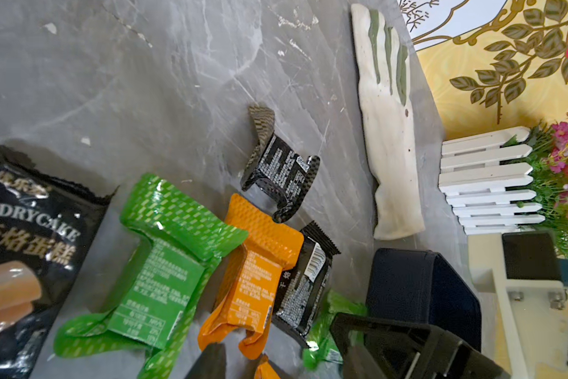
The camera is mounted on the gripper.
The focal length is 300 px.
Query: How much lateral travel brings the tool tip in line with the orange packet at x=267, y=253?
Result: 0.8 cm to the left
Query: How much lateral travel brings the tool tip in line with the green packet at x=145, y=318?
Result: 6.3 cm to the left
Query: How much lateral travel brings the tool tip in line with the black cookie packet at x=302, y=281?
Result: 1.7 cm to the right
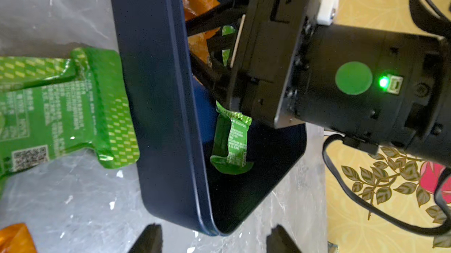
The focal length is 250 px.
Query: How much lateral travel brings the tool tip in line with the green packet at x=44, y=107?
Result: 7.9 cm to the left
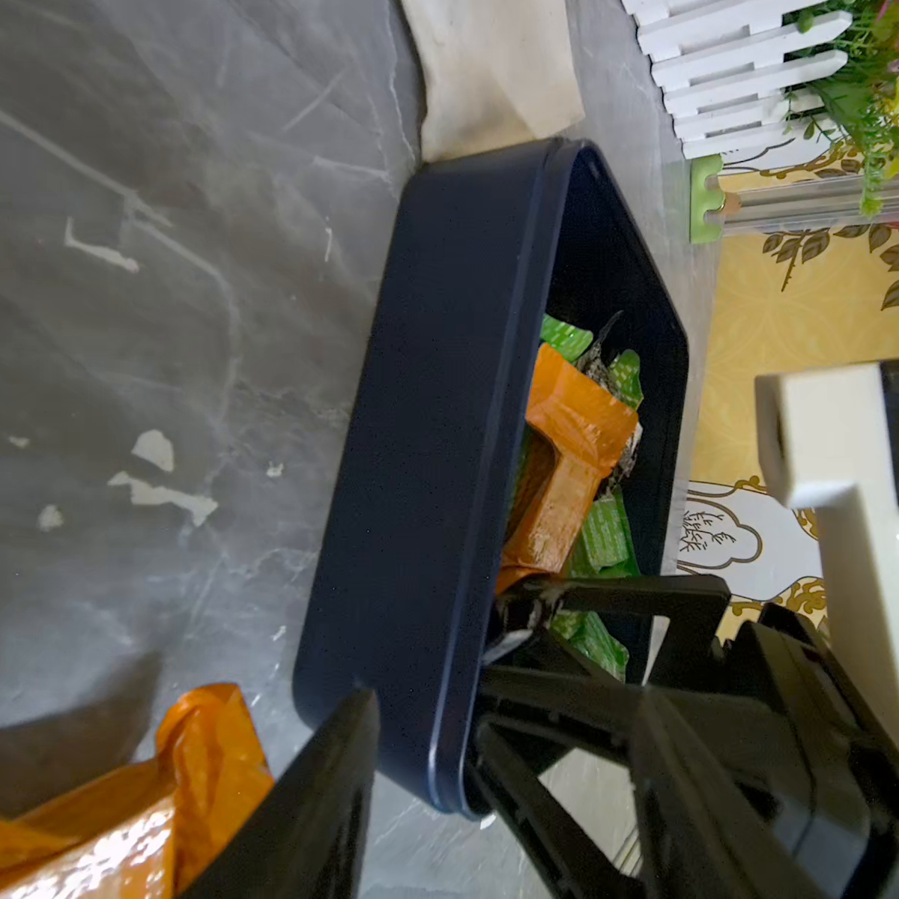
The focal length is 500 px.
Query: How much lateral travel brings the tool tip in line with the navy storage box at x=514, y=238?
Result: 0.5 cm to the right
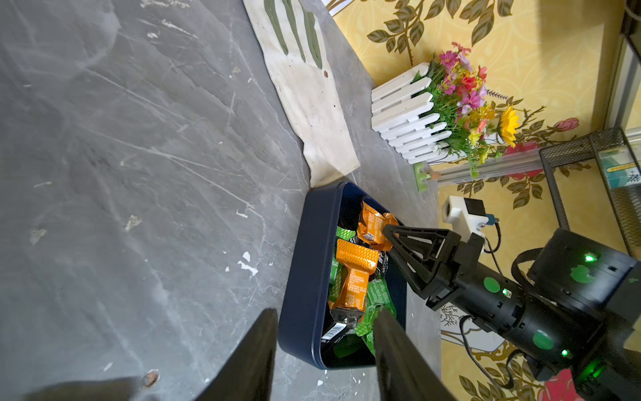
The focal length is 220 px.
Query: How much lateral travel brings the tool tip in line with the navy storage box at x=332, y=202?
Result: 1.2 cm to the right
